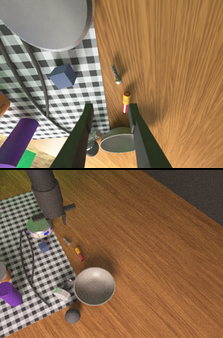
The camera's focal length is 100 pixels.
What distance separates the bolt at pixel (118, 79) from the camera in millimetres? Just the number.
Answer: 168
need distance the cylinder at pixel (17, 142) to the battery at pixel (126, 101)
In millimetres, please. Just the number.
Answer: 226
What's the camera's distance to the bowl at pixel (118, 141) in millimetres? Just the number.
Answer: 316
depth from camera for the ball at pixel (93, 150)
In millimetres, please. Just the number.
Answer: 294
